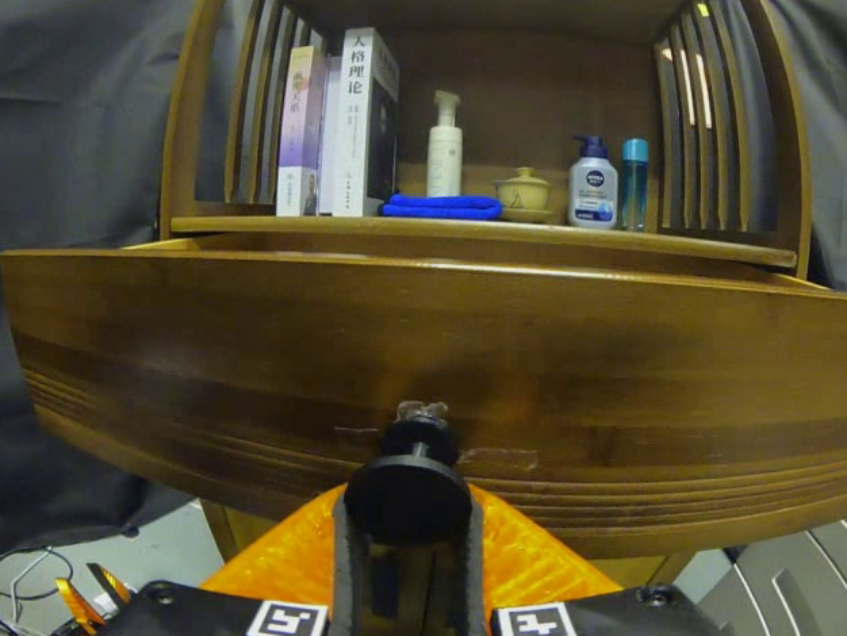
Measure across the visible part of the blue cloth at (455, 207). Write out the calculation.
Physical size ≈ 13.4 cm
Endpoints: (383, 206), (501, 208)
Apparent size = √((501 - 383)² + (208 - 206)²) = 118 px
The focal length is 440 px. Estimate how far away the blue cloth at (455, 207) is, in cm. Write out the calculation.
Depth = focal length × physical size / apparent size = 440 × 13.4 / 118 = 50.0 cm
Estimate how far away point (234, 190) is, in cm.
45.2
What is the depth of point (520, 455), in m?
0.152
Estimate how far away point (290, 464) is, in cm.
17.1
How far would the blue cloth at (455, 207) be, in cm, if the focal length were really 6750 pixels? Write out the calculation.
Depth = focal length × physical size / apparent size = 6750 × 13.4 / 118 = 766.5 cm
